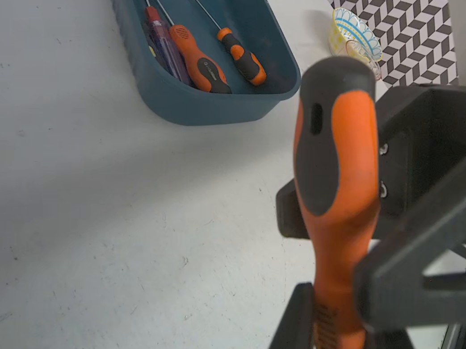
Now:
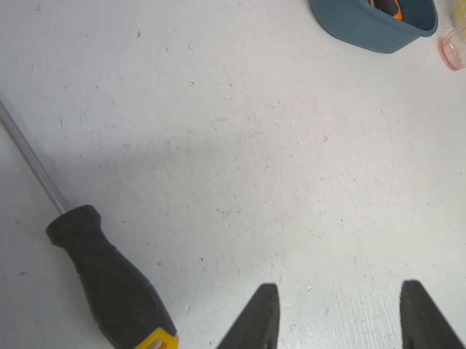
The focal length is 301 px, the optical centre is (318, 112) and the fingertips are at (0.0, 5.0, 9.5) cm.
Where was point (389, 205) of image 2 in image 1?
[285, 300]
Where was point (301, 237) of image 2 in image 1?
out of view
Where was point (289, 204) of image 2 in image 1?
out of view
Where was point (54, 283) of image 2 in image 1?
out of view
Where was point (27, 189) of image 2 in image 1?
out of view
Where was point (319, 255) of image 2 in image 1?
out of view
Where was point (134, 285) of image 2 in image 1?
out of view
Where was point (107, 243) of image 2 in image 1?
out of view
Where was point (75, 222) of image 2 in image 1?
out of view
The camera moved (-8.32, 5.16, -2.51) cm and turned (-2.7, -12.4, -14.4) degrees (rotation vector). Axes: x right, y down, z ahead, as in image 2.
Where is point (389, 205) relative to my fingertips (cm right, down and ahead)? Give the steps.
Same point in image 1: (285, 300)
Lens distortion: small
Without the rotation = (285, 300) rotated by (2.7, 12.4, 14.4) degrees = (308, 273)
Parallax in x = 308 - 389 = -81 px
Pixels from centre = 308 - 318 = -10 px
Depth = (focal length · move right - pixels from centre · move ahead) / parallax = (301 · (-8.32) - (-10) · (-2.51)) / (-81) = (-2504.32 - 25.1) / (-81) = -2529.42 / (-81) = 31.2 cm
Right of the camera ≈ 7.3 cm
Down from the camera ≈ 9.0 cm
From the fingertips = (right, down, depth) - fingertips = (7.3, 9.0, 31.2) - (0.0, 5.0, 9.5) = (7.3, 4.0, 21.7) cm
Between the fingers? no
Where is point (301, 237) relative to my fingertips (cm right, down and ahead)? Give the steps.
Same point in image 1: out of view, so can't triangulate
Depth ≈ 23.9 cm
Right of the camera ≈ -1.4 cm
Down from the camera ≈ 9.3 cm
From the fingertips = (right, down, depth) - fingertips = (-1.4, 9.3, 23.9) - (0.0, 5.0, 9.5) = (-1.4, 4.3, 14.4) cm
Between the fingers? no
